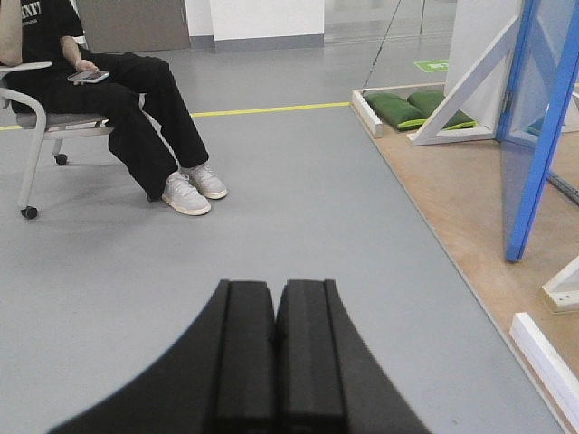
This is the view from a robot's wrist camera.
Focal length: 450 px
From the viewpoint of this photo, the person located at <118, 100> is 157 centimeters away.
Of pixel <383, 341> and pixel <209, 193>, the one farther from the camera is pixel <209, 193>.
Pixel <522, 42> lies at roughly 191 centimeters from the camera.
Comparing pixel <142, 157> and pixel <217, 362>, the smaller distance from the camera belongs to pixel <217, 362>.
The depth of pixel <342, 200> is 184 centimeters.
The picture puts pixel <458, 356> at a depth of 117 centimeters.
